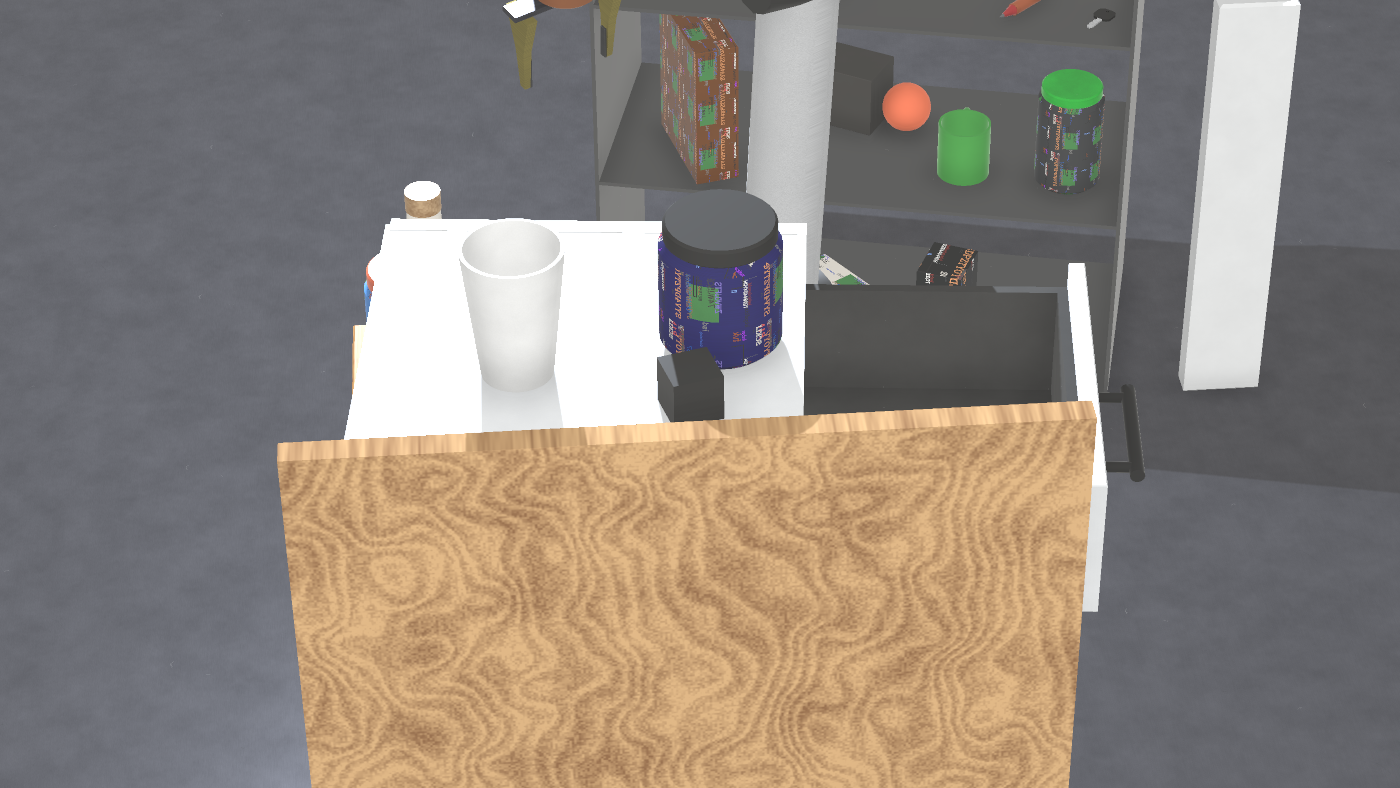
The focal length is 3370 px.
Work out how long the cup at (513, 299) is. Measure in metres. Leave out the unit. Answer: 0.12
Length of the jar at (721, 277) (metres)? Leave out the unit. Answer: 0.13
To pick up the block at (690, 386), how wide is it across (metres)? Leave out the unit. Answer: 0.05
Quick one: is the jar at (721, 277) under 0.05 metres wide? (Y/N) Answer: N
